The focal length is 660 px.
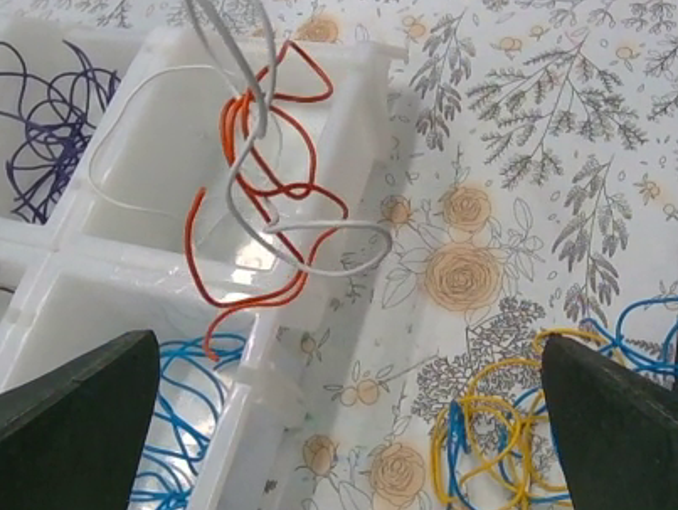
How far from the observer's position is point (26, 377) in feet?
0.970

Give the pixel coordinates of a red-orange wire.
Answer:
(258, 196)

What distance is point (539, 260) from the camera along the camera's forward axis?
1.123ft

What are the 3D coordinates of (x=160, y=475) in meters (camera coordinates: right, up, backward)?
(-0.090, -0.111, -0.331)

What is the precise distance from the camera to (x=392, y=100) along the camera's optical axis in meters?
0.415

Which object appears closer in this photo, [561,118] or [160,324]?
[160,324]

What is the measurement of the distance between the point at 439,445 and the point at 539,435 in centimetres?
4.6

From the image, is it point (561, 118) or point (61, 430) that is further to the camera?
point (561, 118)

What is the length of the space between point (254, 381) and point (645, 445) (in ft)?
0.614

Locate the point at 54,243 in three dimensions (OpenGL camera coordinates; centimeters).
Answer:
(-13.5, 0.5, -31.6)

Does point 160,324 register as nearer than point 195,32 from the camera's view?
Yes

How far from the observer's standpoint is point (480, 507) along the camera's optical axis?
0.295 metres

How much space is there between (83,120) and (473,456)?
31.9 cm

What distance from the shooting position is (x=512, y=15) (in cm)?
42.0

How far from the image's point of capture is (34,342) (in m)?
0.298

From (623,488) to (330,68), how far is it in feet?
1.047

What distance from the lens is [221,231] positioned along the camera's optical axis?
39.1 cm

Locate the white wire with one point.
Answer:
(233, 44)

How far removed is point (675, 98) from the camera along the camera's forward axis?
36.7cm
